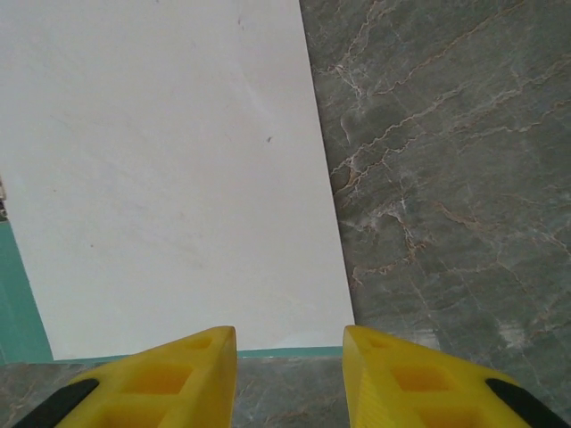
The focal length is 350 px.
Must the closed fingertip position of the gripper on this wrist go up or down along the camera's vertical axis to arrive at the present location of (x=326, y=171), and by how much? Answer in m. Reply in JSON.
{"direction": "up", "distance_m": 0.055}

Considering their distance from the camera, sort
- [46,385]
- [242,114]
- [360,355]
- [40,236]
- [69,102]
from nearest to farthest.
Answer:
1. [360,355]
2. [242,114]
3. [69,102]
4. [40,236]
5. [46,385]

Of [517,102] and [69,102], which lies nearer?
[517,102]

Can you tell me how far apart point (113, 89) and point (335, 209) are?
0.14 meters

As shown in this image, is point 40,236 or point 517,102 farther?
point 40,236

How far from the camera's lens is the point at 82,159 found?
20.5 centimetres

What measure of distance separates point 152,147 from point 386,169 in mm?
127

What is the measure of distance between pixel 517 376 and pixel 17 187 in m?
0.31

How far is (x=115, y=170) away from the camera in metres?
0.20

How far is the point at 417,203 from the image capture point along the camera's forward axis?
169mm

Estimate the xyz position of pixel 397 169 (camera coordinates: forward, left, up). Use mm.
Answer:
(168, -52, 20)

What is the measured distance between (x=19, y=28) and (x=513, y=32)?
0.26 meters

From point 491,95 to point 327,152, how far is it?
76 millimetres

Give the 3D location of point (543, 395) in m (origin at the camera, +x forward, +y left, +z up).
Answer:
(0.175, -0.129, -0.093)

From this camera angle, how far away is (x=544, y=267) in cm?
16.2

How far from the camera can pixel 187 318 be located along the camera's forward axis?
21.2cm

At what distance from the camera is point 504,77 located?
15.0 centimetres

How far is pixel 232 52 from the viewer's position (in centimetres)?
17.3

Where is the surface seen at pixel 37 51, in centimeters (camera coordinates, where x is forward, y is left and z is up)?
(19.7, 14.3, 9.1)

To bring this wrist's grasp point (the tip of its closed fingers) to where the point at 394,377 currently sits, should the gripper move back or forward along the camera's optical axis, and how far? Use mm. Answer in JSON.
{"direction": "back", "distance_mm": 27}

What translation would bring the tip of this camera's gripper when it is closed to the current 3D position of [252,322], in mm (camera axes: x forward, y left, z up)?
(110, 22, -30)

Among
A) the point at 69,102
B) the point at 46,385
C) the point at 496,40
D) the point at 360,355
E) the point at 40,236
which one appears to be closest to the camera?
the point at 360,355

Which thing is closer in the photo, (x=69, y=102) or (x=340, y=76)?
(x=340, y=76)

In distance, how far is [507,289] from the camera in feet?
0.55

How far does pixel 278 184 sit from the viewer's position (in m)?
0.18

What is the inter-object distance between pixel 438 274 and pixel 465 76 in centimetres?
9.4

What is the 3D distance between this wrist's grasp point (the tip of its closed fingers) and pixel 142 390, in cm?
3.8
